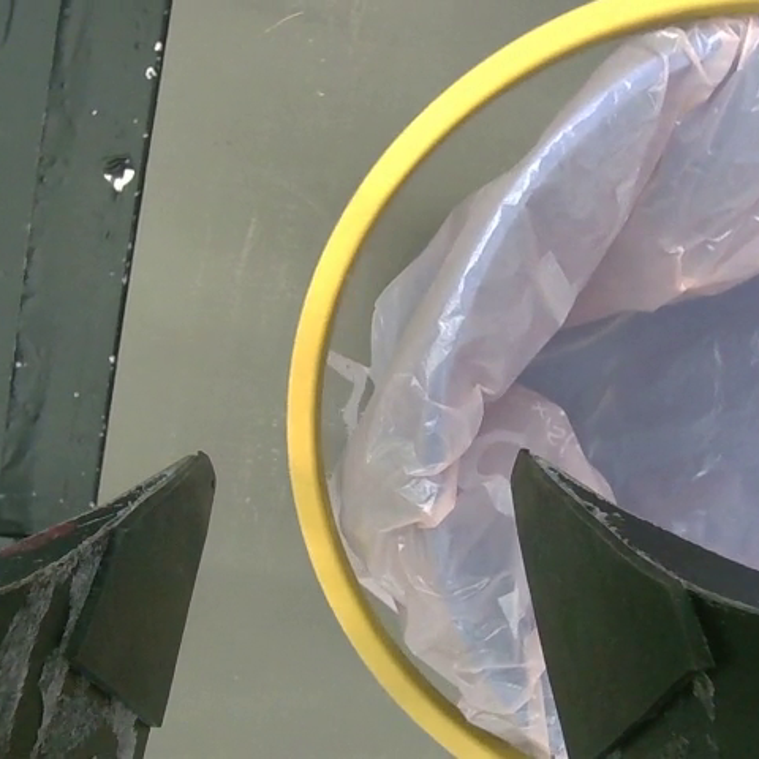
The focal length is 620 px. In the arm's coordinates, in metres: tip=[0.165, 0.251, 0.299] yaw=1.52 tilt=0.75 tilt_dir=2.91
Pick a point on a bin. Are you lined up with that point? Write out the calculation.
Bin: pixel (590, 27)
Spot straight below the gripper: (346, 441)
Offset right in the picture ≈ 0.061 m
Offset up in the picture ≈ 0.111 m
Picture right, in the arm's axes = (cos(yaw), sin(yaw)) = (cos(1.52), sin(1.52)) = (0.051, 0.999)
Picture up, in the arm's axes = (-sin(yaw), cos(yaw)) = (-0.999, 0.051)
Move = offset right × picture right + offset up × picture up = 0.061 × (0.051, 0.999) + 0.111 × (-0.999, 0.051) = (-0.108, 0.067) m
New position = tip + move = (0.165, 0.251) + (-0.108, 0.067) = (0.057, 0.318) m
Distance to move = √((-0.108)² + 0.067²) = 0.127 m
Lined up (within 0.02 m)? 0.127 ≥ 0.02, so no
